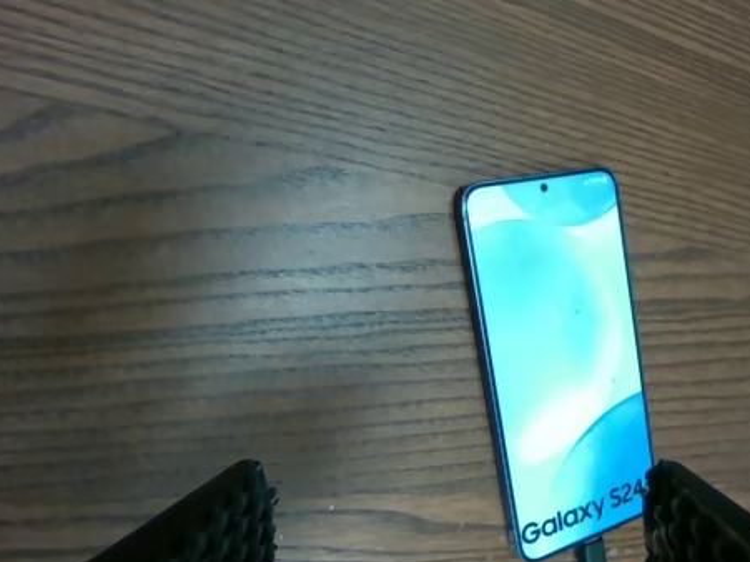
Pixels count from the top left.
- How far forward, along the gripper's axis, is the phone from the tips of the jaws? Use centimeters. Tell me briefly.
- 12.1 cm more.
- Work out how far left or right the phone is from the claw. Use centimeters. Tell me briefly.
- 4.9 cm right, approximately.
